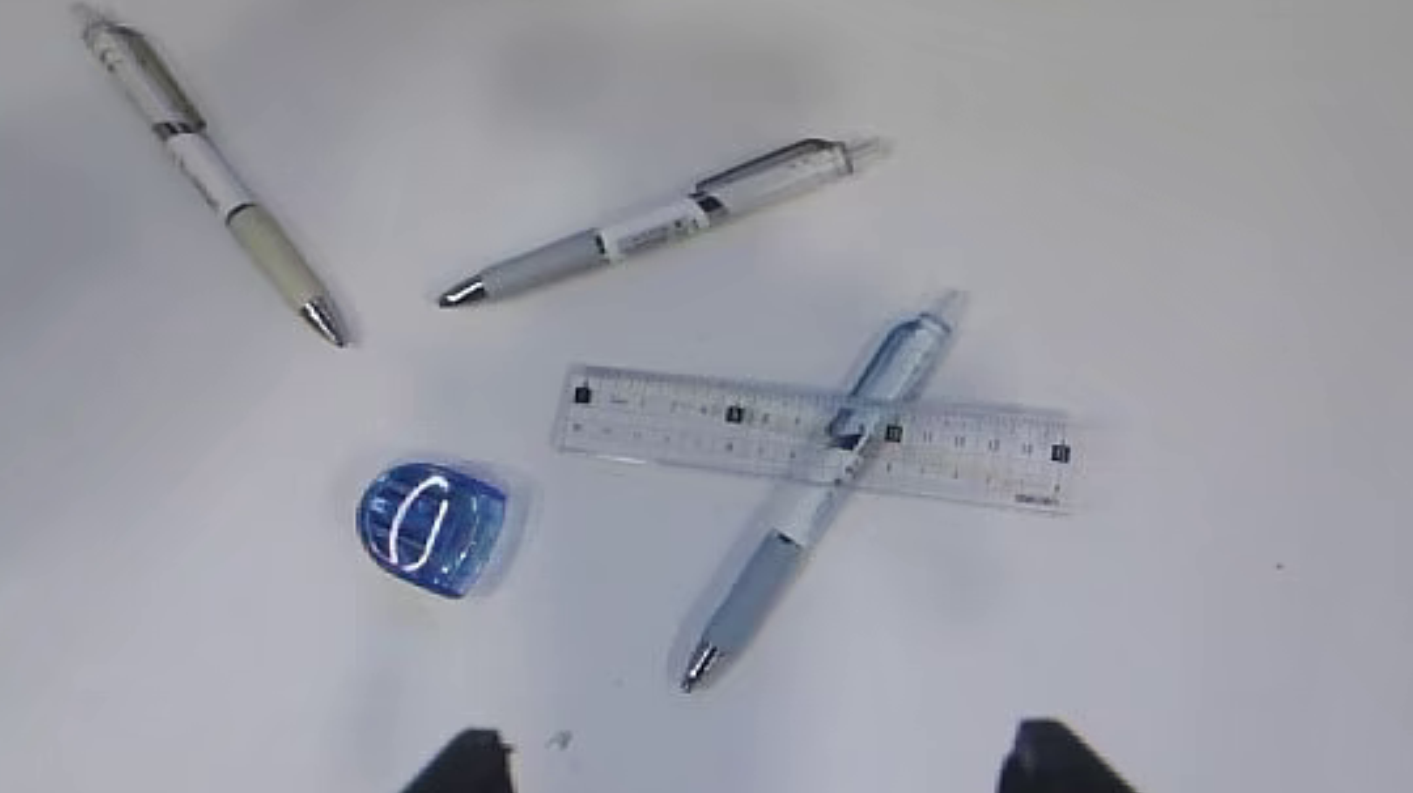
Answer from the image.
Prompt: Depth reading at the blue pencil sharpener (mm)? Leave out the unit.
Response: 383

Prompt: What distance is the ruler from the camera at (mm)? Leave out the unit.
Response: 394

Prompt: Give your best guess for how wide the ruler is. Measure in mm. Leave out the unit.
Response: 29

